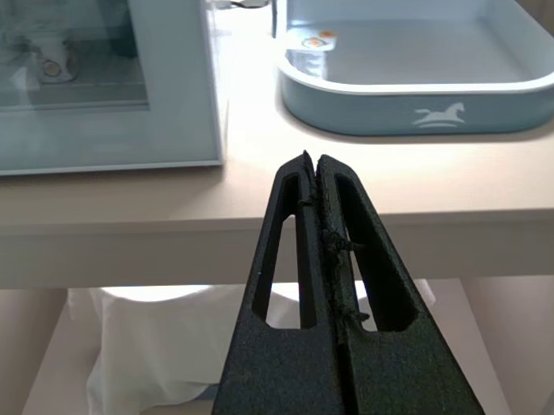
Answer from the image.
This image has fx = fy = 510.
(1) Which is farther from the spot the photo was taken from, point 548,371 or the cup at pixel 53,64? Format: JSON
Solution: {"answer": "point 548,371"}
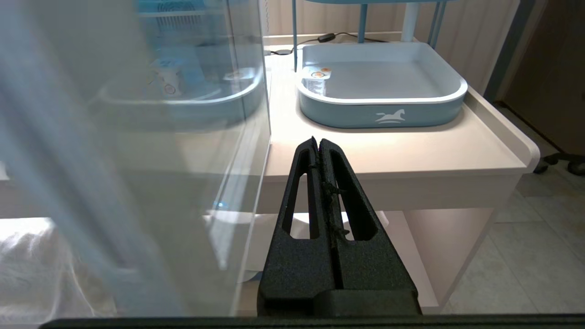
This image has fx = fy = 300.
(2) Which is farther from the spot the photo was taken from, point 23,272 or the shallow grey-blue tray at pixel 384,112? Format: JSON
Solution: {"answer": "point 23,272"}
